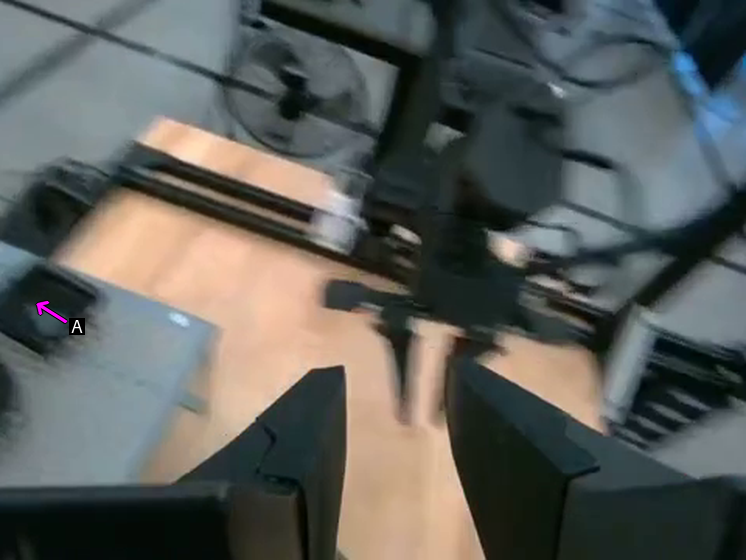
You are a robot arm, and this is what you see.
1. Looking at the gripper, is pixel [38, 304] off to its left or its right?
left
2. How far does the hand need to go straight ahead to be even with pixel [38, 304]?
roughly 0.25 m
